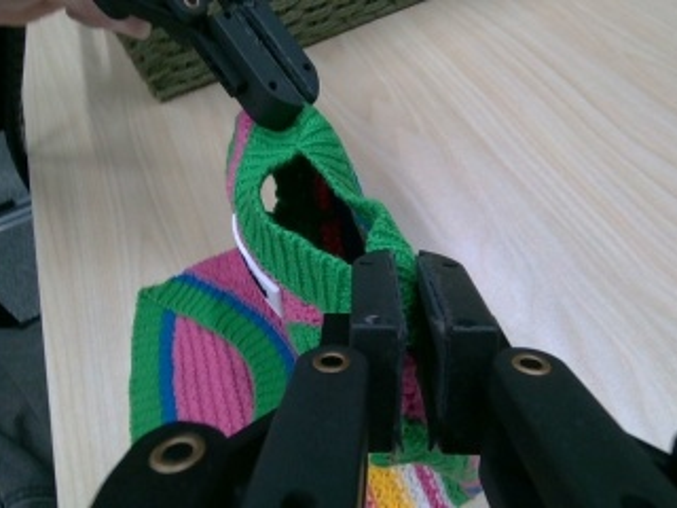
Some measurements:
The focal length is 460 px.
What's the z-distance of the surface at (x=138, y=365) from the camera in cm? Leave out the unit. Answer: 24.0
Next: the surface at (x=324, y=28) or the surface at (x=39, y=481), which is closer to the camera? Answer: surface at (x=39, y=481)
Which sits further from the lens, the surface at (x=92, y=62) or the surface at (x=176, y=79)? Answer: surface at (x=92, y=62)
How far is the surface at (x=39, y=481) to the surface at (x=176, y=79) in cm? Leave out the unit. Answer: 30.0
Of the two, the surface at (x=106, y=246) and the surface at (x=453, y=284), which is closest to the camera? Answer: surface at (x=453, y=284)
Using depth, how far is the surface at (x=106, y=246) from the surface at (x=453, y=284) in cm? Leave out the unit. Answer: 26.9
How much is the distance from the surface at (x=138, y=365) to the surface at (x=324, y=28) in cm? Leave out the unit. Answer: 28.7
